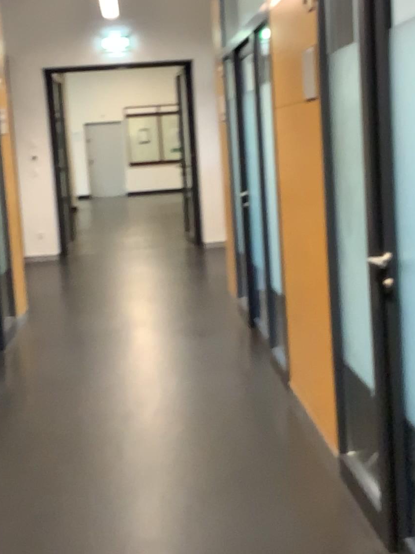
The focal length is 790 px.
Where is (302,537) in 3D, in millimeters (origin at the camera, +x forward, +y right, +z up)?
(2897, 338, -920)

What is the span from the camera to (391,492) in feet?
8.96

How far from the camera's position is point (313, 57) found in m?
3.12

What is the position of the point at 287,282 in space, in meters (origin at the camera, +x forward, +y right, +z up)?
(3.62, 0.37, -0.02)

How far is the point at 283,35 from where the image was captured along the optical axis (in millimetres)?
3257

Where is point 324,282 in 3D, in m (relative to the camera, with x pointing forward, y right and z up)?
(3.44, 0.51, -0.02)

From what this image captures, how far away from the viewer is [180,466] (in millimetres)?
3551

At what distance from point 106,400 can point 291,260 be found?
150cm

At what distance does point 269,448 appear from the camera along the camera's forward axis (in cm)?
369

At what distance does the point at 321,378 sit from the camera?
11.8 feet

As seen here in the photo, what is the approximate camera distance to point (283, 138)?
3377 mm

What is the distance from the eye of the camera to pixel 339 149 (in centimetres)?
301

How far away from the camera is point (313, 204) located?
10.9 ft
